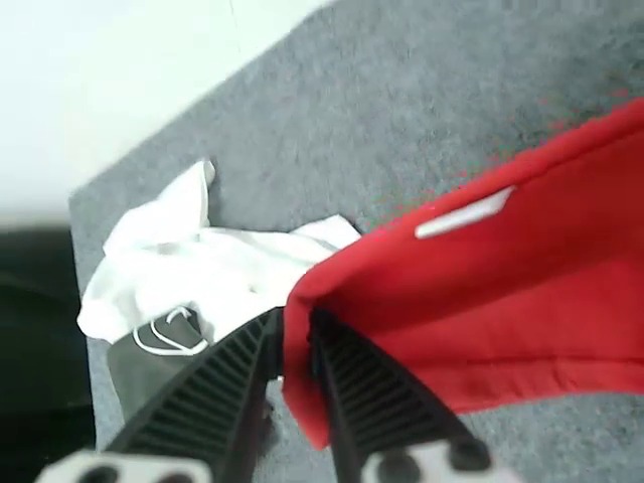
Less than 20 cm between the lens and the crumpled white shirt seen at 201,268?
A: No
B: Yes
A
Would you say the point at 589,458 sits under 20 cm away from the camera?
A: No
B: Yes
A
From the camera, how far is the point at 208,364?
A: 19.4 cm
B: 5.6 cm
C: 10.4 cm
C
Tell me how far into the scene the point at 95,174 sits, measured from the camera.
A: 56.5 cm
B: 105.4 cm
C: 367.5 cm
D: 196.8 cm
A
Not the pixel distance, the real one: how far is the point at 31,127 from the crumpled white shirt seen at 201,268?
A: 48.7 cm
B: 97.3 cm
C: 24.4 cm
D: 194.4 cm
C
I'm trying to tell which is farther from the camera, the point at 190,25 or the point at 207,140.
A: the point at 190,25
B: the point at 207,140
B
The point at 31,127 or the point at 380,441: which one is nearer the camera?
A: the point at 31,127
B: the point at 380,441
B
